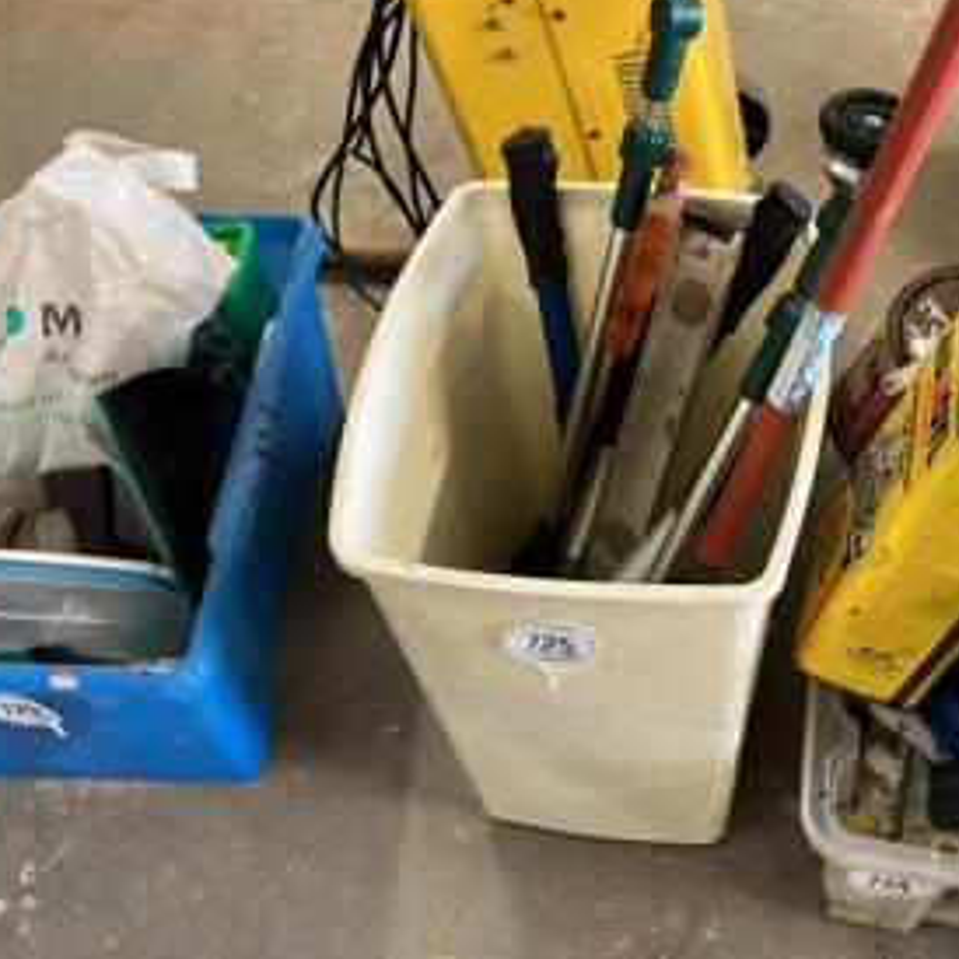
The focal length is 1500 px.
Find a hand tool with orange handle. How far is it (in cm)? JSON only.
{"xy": [624, 344], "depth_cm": 141.3}
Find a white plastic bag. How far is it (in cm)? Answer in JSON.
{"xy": [75, 306], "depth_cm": 156.9}
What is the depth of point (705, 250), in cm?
135.2
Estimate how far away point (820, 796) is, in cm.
143.6
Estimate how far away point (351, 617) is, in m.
1.840
